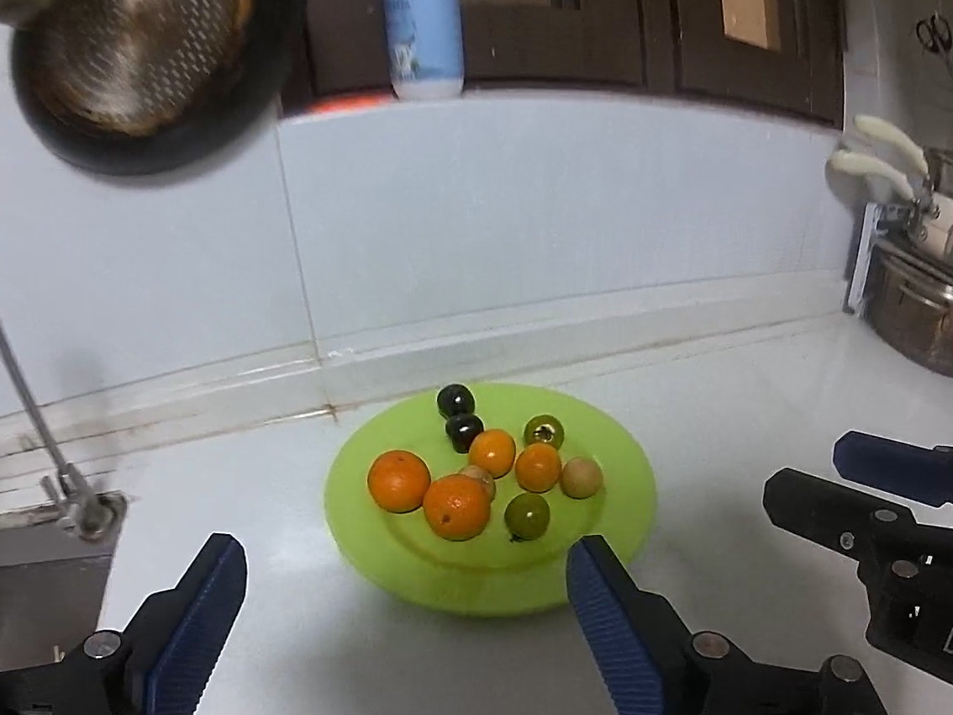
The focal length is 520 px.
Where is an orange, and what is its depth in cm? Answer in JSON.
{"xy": [400, 479], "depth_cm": 31.7}
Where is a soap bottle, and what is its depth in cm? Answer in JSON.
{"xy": [423, 15], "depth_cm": 30.4}
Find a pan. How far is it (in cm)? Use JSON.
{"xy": [157, 60], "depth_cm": 24.7}
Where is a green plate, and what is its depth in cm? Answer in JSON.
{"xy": [488, 577], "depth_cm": 27.4}
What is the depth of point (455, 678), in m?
0.235
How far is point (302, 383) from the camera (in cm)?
43.1
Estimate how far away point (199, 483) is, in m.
0.384
